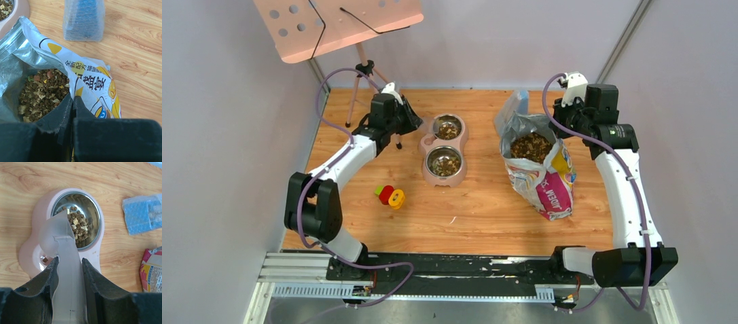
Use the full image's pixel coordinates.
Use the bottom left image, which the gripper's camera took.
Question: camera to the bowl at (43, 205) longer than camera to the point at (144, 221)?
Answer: no

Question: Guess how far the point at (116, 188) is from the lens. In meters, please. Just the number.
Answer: 0.441

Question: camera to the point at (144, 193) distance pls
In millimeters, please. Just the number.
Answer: 514

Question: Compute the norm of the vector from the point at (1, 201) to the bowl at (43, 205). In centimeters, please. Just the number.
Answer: 7.8

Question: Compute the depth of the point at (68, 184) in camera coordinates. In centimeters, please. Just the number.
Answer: 34.9

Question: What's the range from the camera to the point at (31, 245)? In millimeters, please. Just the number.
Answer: 255

